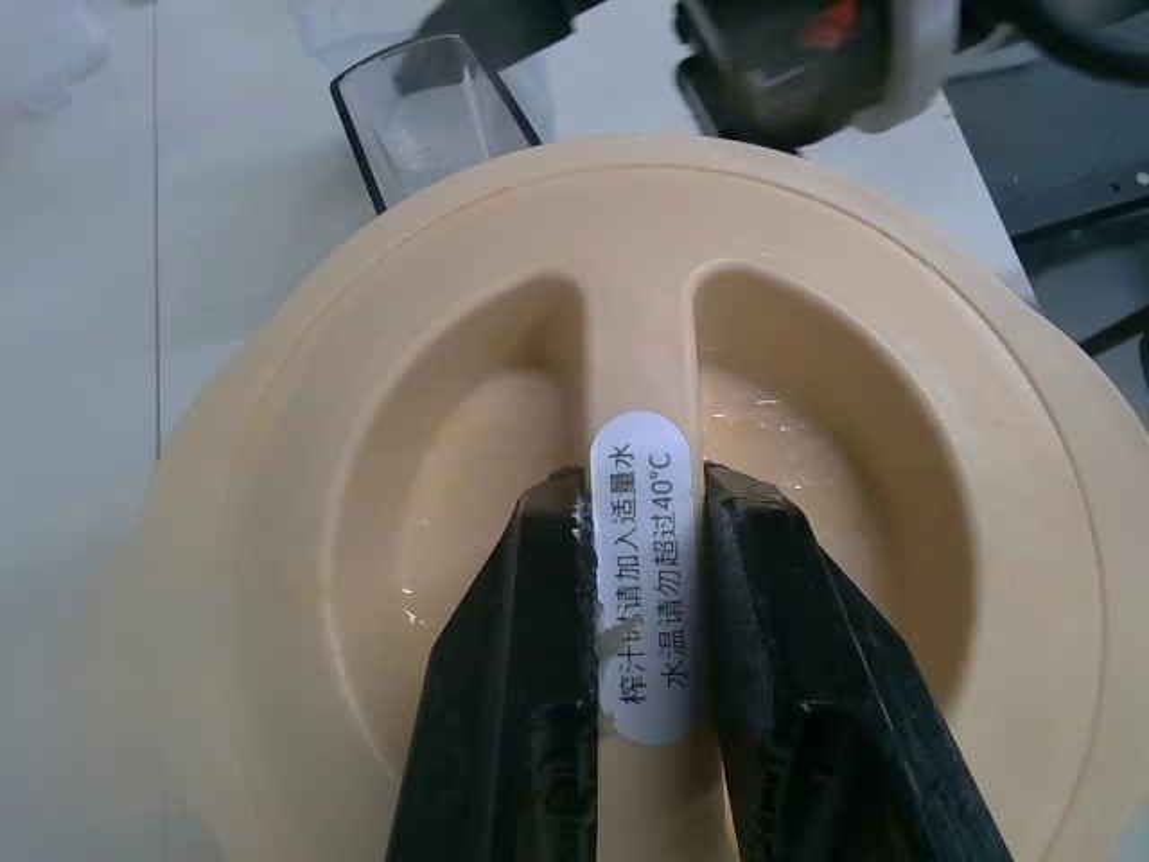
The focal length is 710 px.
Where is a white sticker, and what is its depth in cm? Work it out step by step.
Location: (641, 566)
Opposite edges: (639, 411), (654, 743)
Apparent size = √((654 − 639)² + (743 − 411)²) = 332 px
Actual size ≈ 4.1 cm
Depth = focal length × actual size / apparent size = 710 × 4.1 / 332 = 8.8 cm
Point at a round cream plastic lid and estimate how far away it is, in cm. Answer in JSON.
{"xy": [683, 360], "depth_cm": 9.8}
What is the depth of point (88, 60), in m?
0.368
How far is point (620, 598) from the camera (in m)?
0.085
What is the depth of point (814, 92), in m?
0.153
